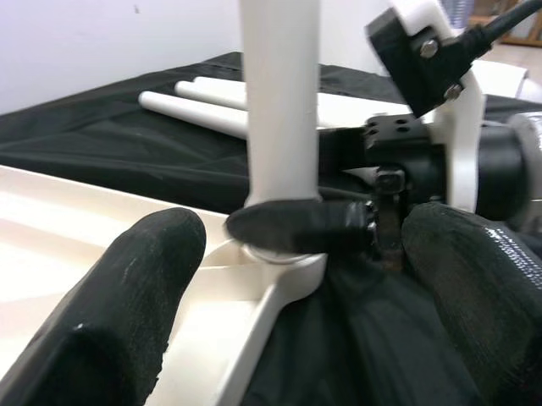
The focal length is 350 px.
Estimate the camera's range to the leg at column 279, row 101.
Answer: about 14.0 cm
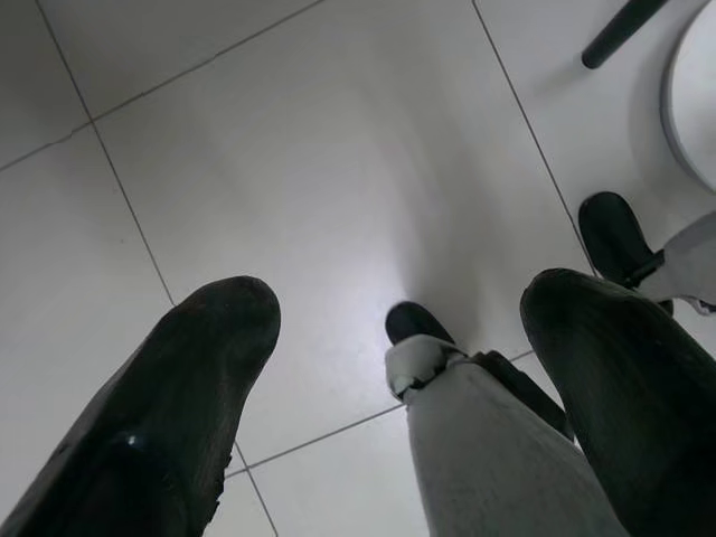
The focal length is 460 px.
Estimate the camera's range to the tiled floor at column 280, row 168.
Answer: about 62.8 cm
